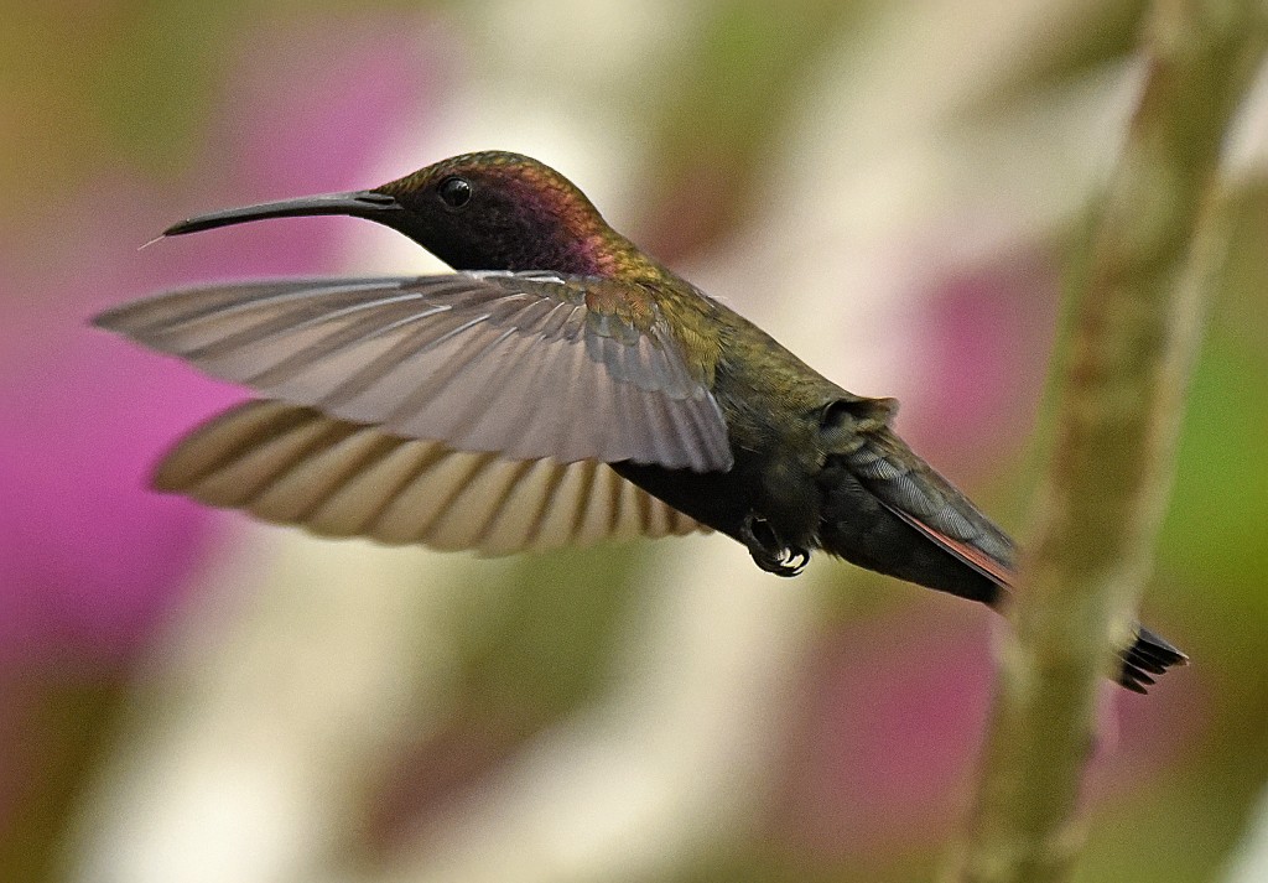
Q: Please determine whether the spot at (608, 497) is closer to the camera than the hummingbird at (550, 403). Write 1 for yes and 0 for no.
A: 0
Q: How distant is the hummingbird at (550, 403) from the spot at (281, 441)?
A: 5.8 cm
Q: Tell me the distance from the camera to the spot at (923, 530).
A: 25.8 cm
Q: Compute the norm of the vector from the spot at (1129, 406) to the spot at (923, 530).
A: 5.5 cm
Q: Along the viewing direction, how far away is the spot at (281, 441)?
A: 28.8 cm
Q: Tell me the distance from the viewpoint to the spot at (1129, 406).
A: 20.6 cm
